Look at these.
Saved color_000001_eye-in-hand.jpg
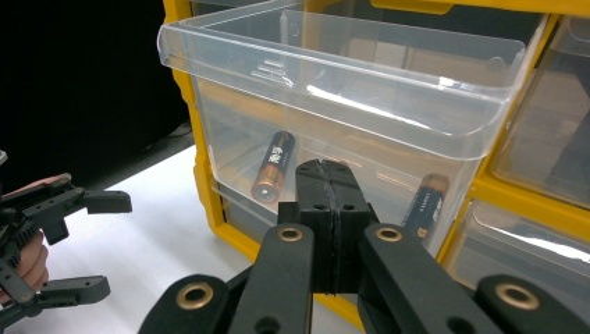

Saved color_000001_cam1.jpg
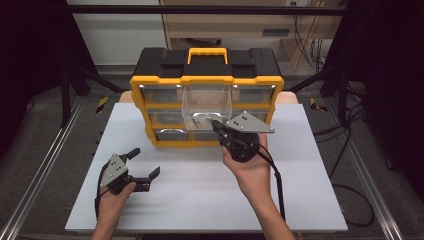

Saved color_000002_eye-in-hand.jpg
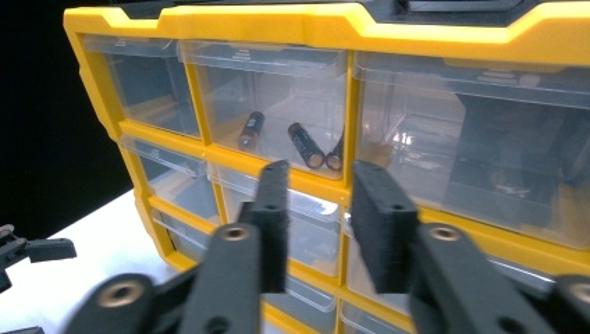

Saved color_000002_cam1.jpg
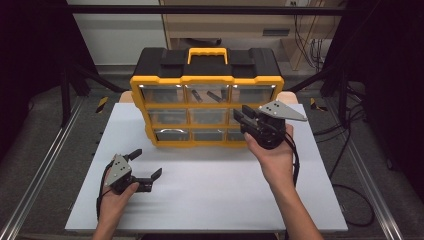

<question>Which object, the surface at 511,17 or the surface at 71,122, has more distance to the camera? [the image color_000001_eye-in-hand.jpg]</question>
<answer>The surface at 71,122.</answer>
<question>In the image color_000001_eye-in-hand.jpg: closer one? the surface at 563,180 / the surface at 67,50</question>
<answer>The surface at 563,180 is closer to the camera.</answer>
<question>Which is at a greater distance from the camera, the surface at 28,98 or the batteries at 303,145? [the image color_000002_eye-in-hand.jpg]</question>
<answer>I'd go with the surface at 28,98.</answer>
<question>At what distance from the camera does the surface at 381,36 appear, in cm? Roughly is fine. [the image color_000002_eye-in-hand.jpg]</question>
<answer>That's 12 centimetres.</answer>
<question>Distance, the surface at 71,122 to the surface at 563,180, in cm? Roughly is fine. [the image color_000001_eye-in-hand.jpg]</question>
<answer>About 131 centimetres.</answer>
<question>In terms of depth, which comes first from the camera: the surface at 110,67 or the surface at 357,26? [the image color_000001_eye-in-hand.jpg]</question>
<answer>That's the surface at 357,26.</answer>
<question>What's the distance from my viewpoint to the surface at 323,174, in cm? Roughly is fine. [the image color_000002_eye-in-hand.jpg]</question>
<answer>It's roughly 20 centimetres from the lens.</answer>
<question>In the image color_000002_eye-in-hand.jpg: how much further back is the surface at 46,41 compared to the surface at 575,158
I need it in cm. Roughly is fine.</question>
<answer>Just about 86 centimetres.</answer>
